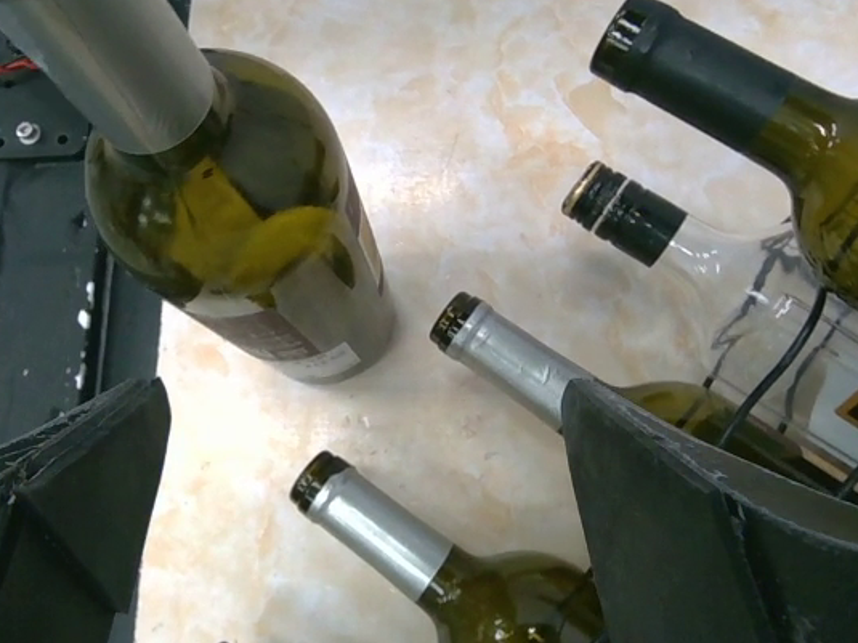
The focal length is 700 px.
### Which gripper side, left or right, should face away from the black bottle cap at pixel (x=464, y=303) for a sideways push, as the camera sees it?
Left.

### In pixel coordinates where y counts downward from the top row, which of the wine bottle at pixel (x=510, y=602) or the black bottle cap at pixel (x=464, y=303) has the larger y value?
The wine bottle.

